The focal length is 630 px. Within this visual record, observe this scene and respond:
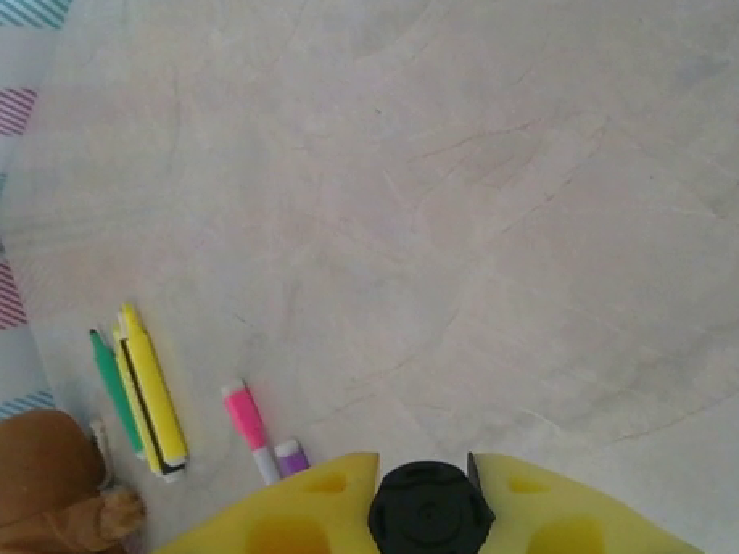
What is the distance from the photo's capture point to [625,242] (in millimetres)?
177

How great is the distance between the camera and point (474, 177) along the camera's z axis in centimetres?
21.4

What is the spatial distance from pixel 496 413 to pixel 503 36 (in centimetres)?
13.2

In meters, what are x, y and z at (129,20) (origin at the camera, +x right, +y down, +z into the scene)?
(-0.144, -0.155, 0.385)

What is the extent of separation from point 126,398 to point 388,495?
49.4cm

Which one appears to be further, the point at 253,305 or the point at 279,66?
the point at 253,305

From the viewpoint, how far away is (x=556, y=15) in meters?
0.176

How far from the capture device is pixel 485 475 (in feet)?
0.267

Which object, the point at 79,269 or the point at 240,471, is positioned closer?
the point at 240,471

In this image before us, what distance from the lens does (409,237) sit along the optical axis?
0.805ft

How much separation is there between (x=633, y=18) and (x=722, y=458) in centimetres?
12.3

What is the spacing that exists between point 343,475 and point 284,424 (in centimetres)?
28.4

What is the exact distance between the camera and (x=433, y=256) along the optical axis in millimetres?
238

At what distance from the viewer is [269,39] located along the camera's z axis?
283mm

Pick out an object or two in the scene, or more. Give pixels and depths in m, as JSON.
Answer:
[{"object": "round black pen cap", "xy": [429, 516], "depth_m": 0.072}]

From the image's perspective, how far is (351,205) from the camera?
268 mm

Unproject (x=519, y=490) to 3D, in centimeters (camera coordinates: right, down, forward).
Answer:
(1.8, 2.6, 7.7)
